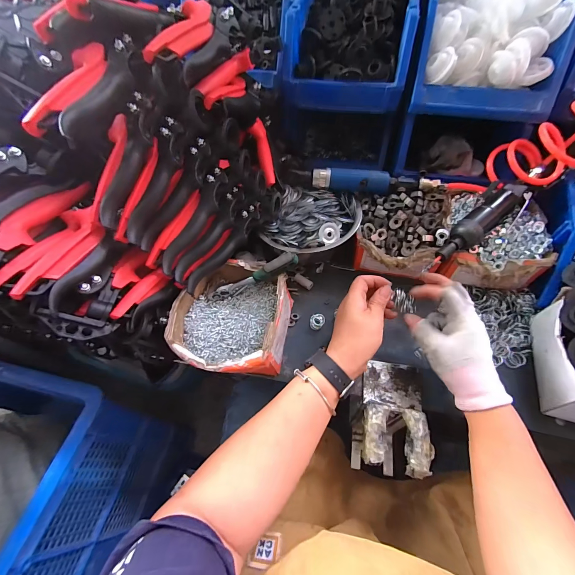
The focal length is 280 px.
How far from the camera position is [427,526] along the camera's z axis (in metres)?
0.417

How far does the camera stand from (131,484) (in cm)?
61.6

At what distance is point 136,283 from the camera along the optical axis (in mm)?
376

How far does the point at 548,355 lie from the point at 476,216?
0.204 meters

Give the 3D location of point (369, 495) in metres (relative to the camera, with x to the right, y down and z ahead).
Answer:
(0.146, 0.366, 0.504)

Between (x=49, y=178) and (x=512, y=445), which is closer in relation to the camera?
(x=512, y=445)

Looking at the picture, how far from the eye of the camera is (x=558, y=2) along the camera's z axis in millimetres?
381

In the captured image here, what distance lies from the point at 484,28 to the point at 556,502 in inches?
24.24

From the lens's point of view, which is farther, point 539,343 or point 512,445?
point 539,343

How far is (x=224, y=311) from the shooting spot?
42.7 centimetres

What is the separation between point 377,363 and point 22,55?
1.849ft

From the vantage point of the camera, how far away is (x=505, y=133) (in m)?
0.560

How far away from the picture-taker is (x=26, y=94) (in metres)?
0.313

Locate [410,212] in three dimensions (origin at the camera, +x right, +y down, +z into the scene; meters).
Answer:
(0.200, -0.122, 0.455)

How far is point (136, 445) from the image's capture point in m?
0.626

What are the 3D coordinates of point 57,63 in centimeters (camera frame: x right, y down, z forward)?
(-26.2, -25.6, 32.3)

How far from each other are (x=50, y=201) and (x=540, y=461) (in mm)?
614

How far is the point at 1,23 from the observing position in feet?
1.146

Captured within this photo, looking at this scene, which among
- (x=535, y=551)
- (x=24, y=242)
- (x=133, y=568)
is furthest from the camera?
(x=24, y=242)

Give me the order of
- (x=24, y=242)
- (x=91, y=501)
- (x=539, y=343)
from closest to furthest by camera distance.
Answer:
(x=24, y=242)
(x=539, y=343)
(x=91, y=501)

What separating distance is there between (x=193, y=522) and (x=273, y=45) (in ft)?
2.029

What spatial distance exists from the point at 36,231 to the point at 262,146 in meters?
0.338

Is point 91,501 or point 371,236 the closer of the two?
point 371,236
